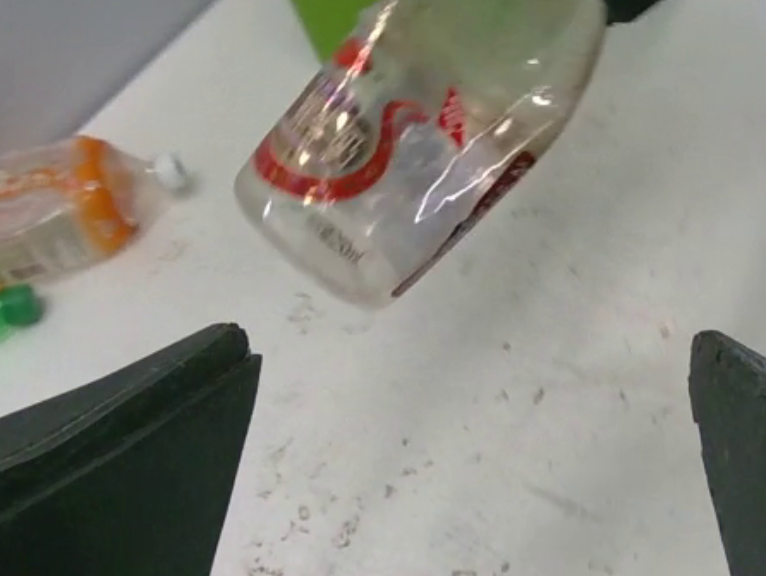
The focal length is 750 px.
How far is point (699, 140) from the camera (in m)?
0.60
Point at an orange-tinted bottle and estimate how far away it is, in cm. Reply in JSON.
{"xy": [38, 210], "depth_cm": 57.9}
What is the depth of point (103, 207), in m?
0.59
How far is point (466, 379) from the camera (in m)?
0.51
